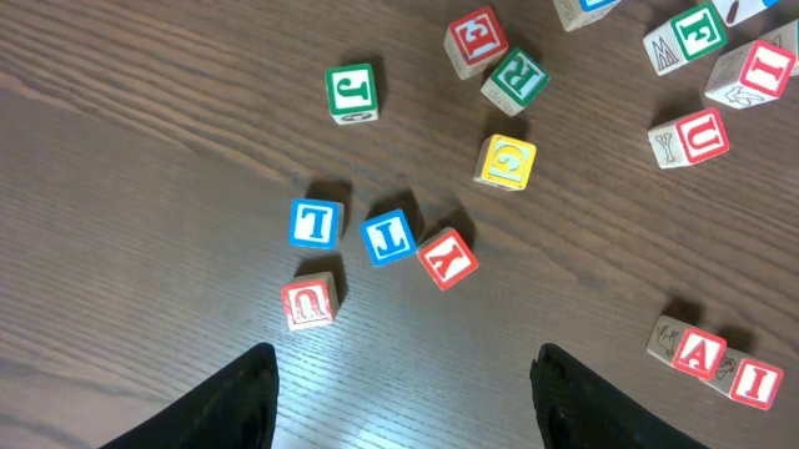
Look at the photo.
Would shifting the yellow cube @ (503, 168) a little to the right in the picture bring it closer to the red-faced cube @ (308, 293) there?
No
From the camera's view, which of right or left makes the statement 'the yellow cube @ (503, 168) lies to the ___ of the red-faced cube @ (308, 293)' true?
Right
